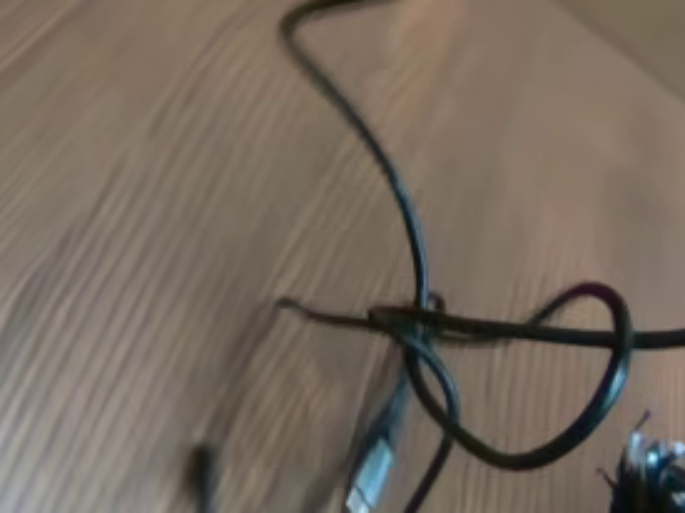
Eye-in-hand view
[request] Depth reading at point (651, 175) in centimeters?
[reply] Point (651, 175) has a depth from the camera of 80.5 cm.
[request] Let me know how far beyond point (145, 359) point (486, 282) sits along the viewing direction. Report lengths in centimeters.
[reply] How much farther point (486, 282) is than point (145, 359) from the camera: 17.7 cm.
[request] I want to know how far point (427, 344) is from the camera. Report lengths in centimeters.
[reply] The range from the camera to point (427, 344) is 55.2 cm.
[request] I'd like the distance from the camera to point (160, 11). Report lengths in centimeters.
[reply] From the lens, point (160, 11) is about 55.7 cm away.
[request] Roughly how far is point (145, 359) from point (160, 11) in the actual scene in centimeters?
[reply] The distance from point (145, 359) to point (160, 11) is 26.1 cm.
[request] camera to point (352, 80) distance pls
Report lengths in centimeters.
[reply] Looking through the camera, point (352, 80) is about 63.5 cm away.
